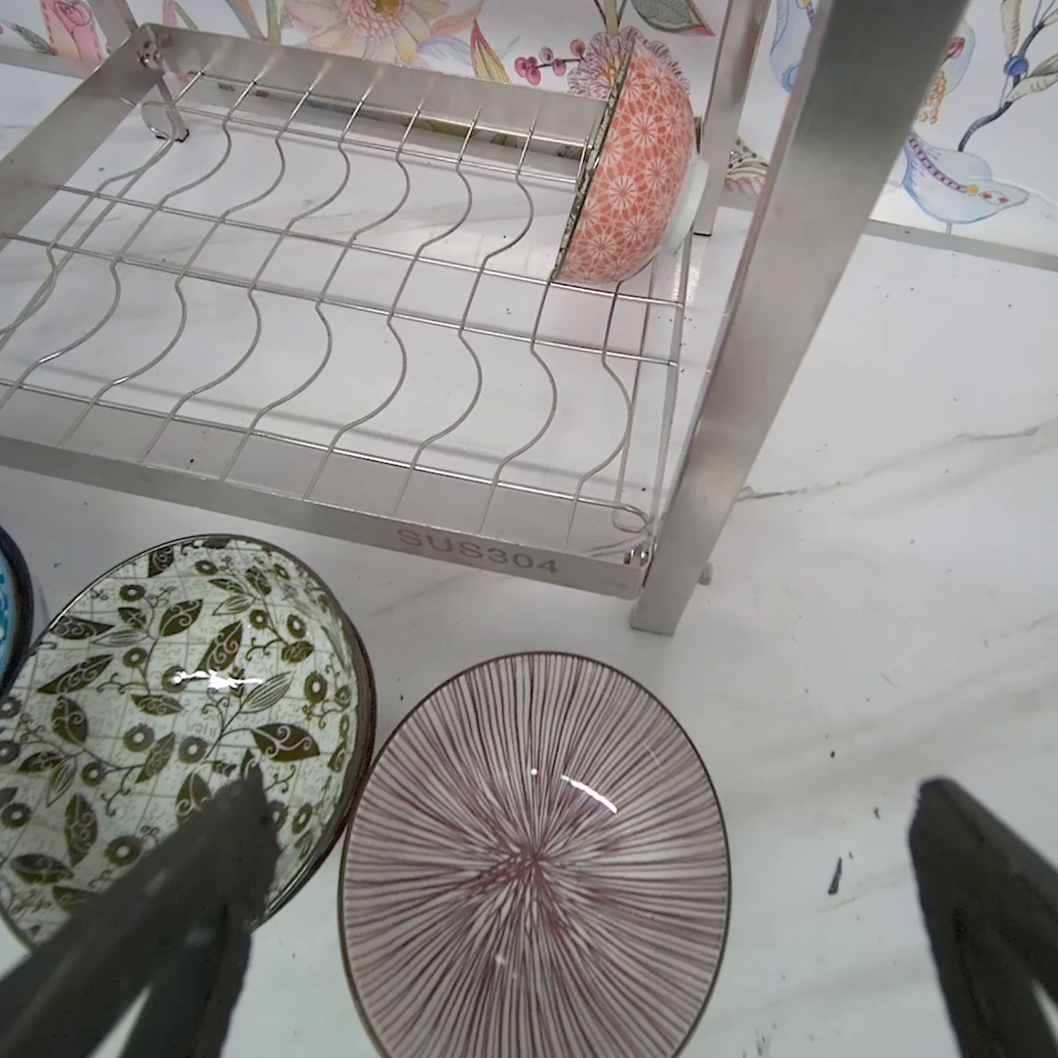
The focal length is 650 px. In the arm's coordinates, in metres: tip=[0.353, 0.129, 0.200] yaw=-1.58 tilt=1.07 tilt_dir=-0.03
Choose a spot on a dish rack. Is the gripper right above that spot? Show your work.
Dish rack: at (236, 304)
Spot straight below the gripper: (556, 880)
Error right in the picture ~ -0.193 m
Error up in the picture ~ 0.270 m
Picture right, in the arm's axes = (cos(yaw), sin(yaw)) = (cos(-1.58), sin(-1.58)) = (-0.009, -1.000)
Picture up, in the arm's axes = (-sin(yaw), cos(yaw)) = (1.000, -0.009)
Move = error right * picture right + error up * picture up = -0.193 * (-0.009, -1.000) + 0.270 * (1.000, -0.009) = (0.272, 0.191) m
Target = tip + move = (0.353, 0.129) + (0.272, 0.191) = (0.625, 0.320) m
Distance to move = sqrt(0.272**2 + 0.191**2) = 0.332 m
Lined up (within 0.02 m)? 0.332 >= 0.02, so no
